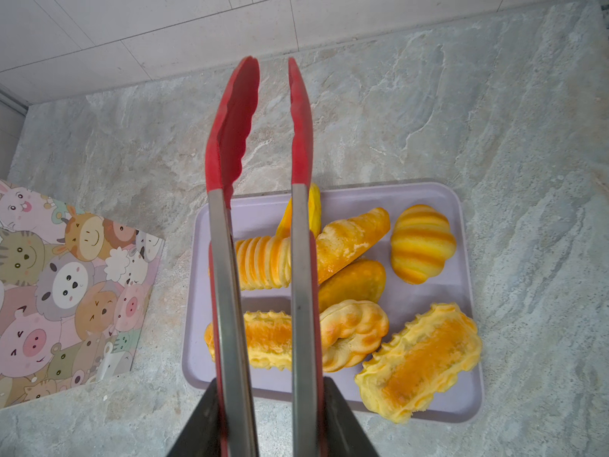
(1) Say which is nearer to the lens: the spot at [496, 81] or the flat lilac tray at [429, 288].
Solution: flat lilac tray at [429, 288]
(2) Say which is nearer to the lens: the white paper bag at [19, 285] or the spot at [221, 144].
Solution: spot at [221, 144]
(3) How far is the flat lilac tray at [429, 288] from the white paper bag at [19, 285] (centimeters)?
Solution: 45.4
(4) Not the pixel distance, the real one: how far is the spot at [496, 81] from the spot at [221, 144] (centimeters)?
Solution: 44.5
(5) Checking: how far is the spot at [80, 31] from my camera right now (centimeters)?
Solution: 46.1
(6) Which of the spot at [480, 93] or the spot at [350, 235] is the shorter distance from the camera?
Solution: spot at [350, 235]
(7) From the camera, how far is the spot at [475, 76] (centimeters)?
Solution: 41.5
